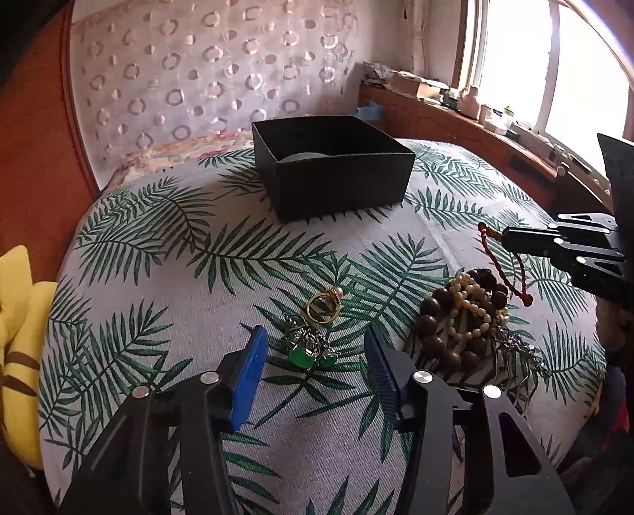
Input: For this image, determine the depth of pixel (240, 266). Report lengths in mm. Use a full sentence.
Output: Seen from the camera, pixel (240, 266) lies at a depth of 169mm.
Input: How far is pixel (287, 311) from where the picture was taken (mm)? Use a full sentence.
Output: Looking through the camera, pixel (287, 311) is about 147mm away.
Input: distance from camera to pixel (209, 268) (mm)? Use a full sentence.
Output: The camera is separated from pixel (209, 268) by 166mm.
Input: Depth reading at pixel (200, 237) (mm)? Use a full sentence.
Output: The distance from the camera to pixel (200, 237) is 187mm.
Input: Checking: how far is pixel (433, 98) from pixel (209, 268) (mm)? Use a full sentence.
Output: Going straight from pixel (433, 98) to pixel (209, 268) covers 1945mm.
